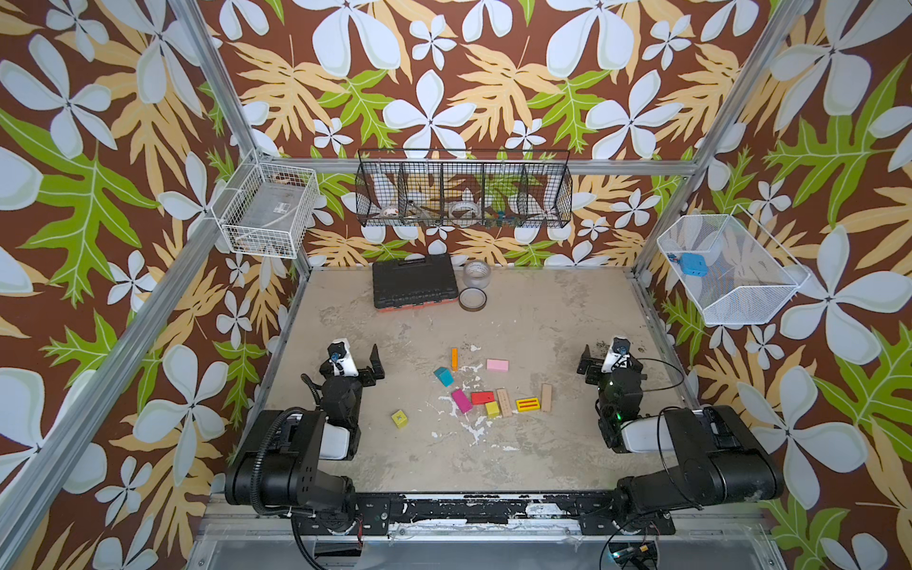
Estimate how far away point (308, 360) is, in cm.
100.9
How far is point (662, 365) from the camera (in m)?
1.002
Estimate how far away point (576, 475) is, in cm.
81.5
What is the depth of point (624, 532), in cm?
72.6
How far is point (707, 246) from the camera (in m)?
0.924
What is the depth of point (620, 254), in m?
1.223
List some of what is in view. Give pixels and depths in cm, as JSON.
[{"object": "pink rectangular block", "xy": [493, 365], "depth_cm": 97.7}, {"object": "black red tool case", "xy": [405, 284], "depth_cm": 114.4}, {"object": "black base rail", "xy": [392, 512], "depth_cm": 76.0}, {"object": "clear tape roll", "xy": [477, 272], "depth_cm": 121.4}, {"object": "yellow green cube", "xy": [399, 418], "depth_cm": 86.9}, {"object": "white tape roll in basket", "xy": [462, 209], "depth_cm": 100.1}]
